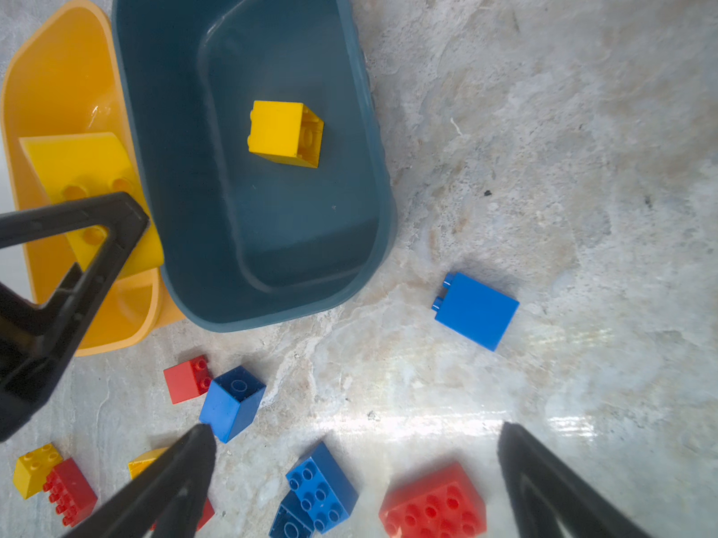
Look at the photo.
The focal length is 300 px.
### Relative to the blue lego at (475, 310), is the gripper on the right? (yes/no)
no

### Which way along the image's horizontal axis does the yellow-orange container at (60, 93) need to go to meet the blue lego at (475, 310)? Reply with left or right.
right

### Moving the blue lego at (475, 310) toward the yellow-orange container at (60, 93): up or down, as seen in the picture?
up

